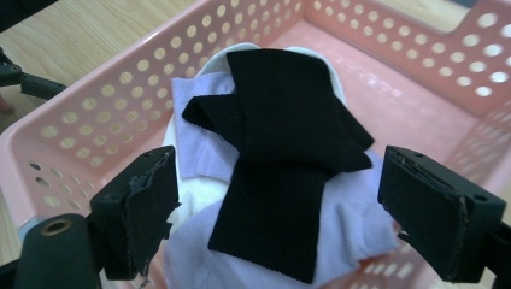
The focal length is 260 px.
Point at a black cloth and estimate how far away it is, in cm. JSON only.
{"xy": [300, 140], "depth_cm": 17.4}
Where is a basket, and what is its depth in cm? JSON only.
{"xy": [424, 77], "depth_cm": 22.7}
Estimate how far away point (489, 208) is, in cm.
6.1
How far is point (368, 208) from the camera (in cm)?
17.0
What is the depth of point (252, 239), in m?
0.176
